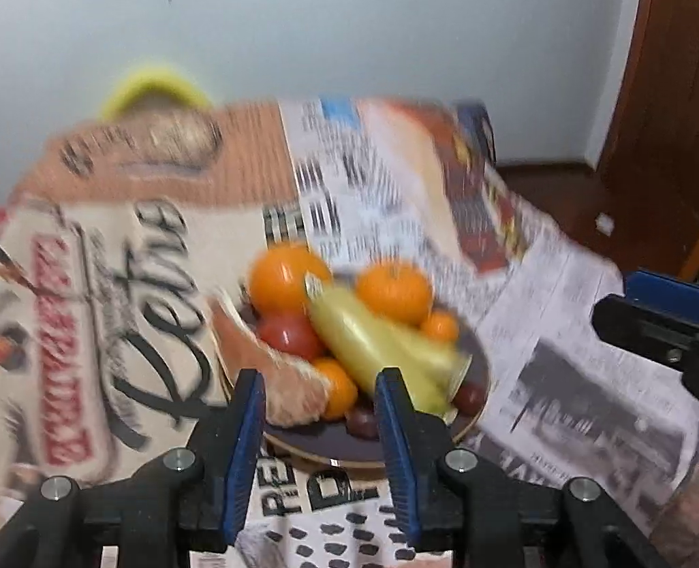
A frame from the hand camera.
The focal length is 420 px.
Depth of the surface at 95,321 from the viewer? Round it. Tell me briefly.
Somewhere near 31 cm.
Estimate depth: the surface at 466,117. Round it. Tell me briefly.
The surface at 466,117 sits about 136 cm away.
how far away is the surface at 67,524 from the camera in this shot
Round it. Tell me briefly.
About 5 cm from the camera.
What is the distance between the camera and the surface at 526,221? Round it. Tell me briefly.
Approximately 49 cm.
What is the depth value of the surface at 479,23? Round it. Tell me briefly.
Depth: 129 cm.
Judging from the image, how far is the surface at 95,321 from the surface at 466,117? Round it. Tell me briefly.
Around 138 cm.
